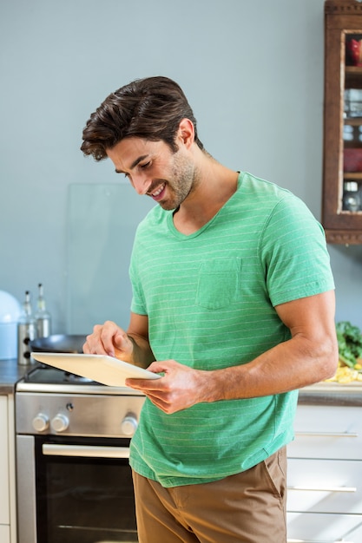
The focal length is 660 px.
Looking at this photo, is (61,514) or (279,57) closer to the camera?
(61,514)

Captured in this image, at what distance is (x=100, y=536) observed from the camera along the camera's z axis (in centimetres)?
219

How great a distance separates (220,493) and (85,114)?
184 cm

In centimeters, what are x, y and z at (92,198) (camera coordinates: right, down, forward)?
(-36, -30, 270)

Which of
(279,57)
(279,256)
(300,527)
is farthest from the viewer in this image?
(279,57)

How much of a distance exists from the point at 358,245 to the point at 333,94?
0.63 meters

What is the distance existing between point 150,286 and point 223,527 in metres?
0.49

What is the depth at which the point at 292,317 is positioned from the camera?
1.18 metres

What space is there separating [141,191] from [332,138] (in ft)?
4.13

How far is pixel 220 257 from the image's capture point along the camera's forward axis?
1254mm

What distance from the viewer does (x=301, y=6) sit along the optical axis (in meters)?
2.58

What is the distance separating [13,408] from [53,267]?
2.47ft

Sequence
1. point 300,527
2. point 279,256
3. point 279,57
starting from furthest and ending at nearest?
point 279,57
point 300,527
point 279,256

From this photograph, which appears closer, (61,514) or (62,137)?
(61,514)

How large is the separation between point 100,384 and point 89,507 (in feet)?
1.36

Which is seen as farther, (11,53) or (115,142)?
(11,53)

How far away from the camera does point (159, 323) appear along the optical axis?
135cm

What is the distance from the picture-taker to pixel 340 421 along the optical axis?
208 centimetres

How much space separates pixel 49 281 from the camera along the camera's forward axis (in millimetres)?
2750

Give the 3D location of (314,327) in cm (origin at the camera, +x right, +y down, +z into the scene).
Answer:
(23, 10, 116)

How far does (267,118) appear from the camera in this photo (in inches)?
103

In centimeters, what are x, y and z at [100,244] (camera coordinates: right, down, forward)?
(-33, -11, 271)

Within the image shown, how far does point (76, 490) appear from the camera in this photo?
218 cm
